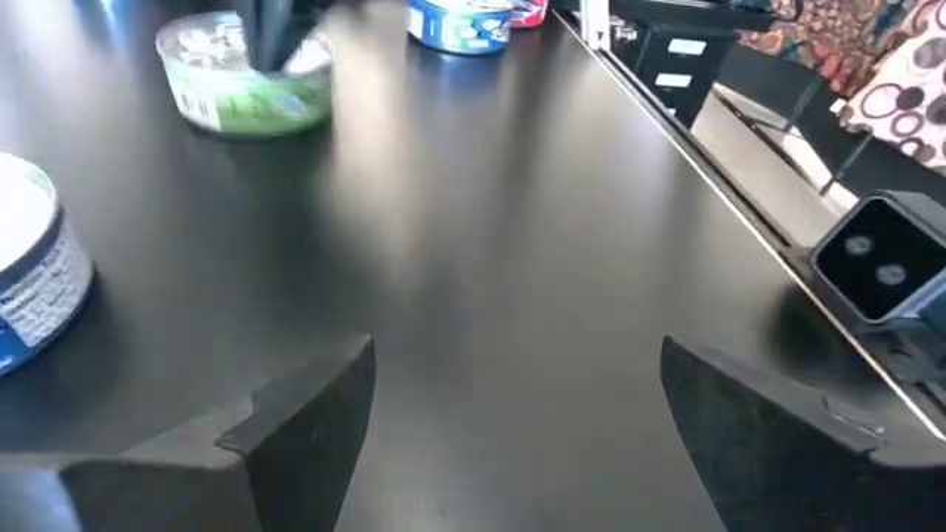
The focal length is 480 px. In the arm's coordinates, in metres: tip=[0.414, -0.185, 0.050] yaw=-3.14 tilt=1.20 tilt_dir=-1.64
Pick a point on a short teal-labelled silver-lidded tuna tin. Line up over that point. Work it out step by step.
Short teal-labelled silver-lidded tuna tin: pixel (241, 102)
Where the gripper would land: (481, 461)
Error right in the picture ≈ -0.125 m
Error up in the picture ≈ 0.162 m
Picture right, in the arm's axes = (cos(yaw), sin(yaw)) = (cos(-3.14), sin(-3.14)) = (-1.000, -0.002)
Picture up, in the arm's axes = (-sin(yaw), cos(yaw)) = (0.002, -1.000)
Move = error right · picture right + error up · picture up = -0.125 · (-1.000, -0.002) + 0.162 · (0.002, -1.000) = (0.125, -0.162) m
New position = tip + move = (0.414, -0.185) + (0.125, -0.162) = (0.539, -0.347) m
Distance to move = √(0.125² + (-0.162)²) = 0.205 m
Lined up already (within 0.02 m)? 0.205 ≥ 0.02, so no
